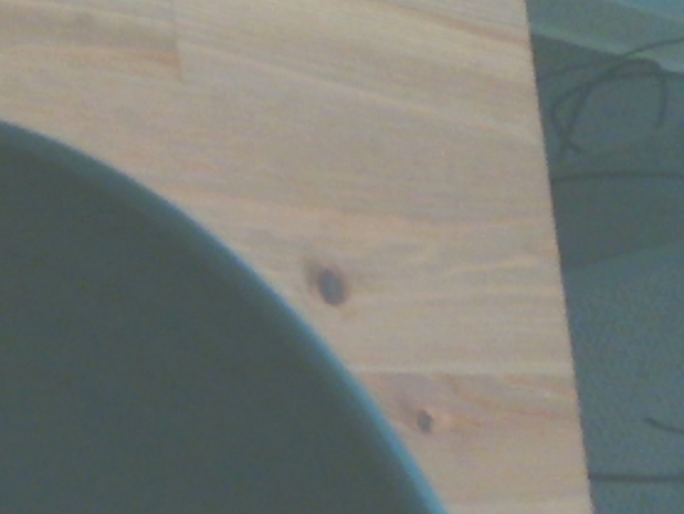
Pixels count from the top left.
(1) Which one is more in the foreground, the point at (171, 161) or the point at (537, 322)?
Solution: point at (171, 161)
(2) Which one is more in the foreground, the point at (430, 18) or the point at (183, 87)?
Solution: point at (183, 87)
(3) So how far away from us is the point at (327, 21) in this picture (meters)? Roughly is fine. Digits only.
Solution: 0.52
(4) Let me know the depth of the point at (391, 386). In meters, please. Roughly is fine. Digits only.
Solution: 0.51
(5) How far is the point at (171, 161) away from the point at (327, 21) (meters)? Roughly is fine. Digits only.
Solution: 0.10
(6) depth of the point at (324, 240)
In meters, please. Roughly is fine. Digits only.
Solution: 0.50
